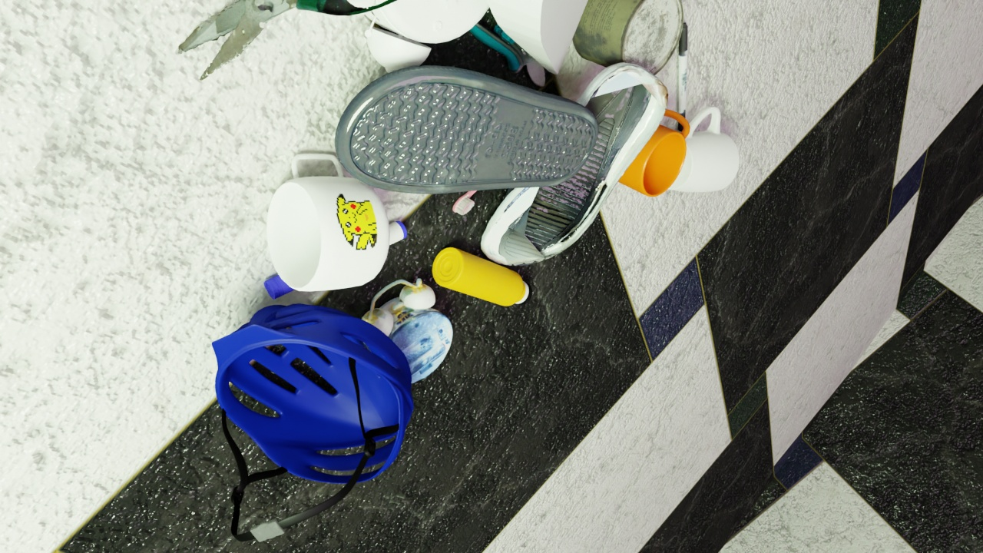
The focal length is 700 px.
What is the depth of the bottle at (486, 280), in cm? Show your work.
Endpoints: (432, 262), (528, 296)
Real span ≈ 11.5 cm
Apparent span = √((528 - 432)² + (296 - 262)²) = 102 px
Depth = focal length × real span / apparent span = 700 × 11.5 / 102 = 78.9 cm
